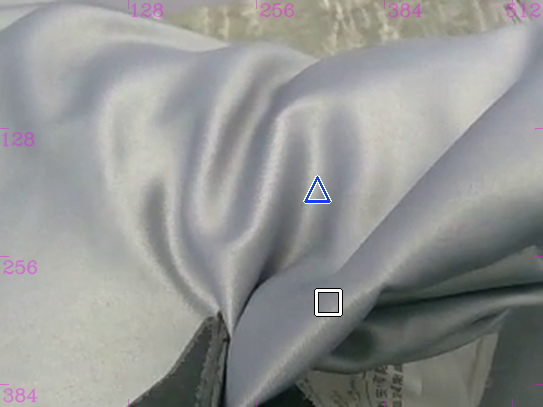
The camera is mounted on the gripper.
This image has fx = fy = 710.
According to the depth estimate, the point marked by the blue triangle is 15 centimetres from the camera.
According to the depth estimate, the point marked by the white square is 12 centimetres from the camera.
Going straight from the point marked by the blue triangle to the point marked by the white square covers 4 centimetres.
